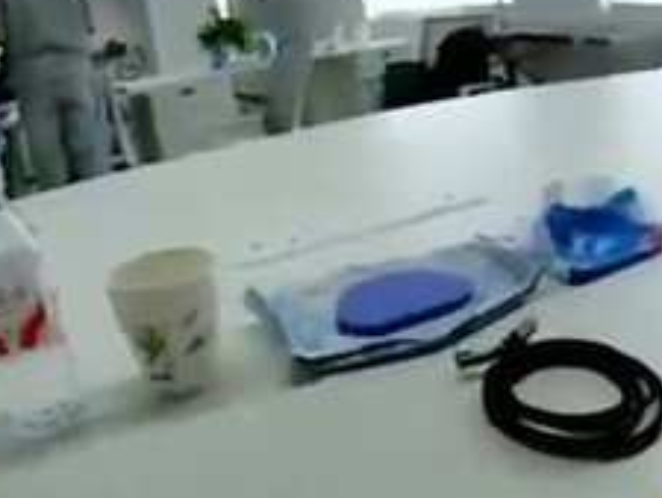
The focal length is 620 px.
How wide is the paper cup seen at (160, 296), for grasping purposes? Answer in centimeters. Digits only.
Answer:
6.1
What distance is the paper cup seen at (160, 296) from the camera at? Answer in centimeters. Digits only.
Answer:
36.8
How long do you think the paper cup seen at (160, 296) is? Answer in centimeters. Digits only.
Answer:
9.4
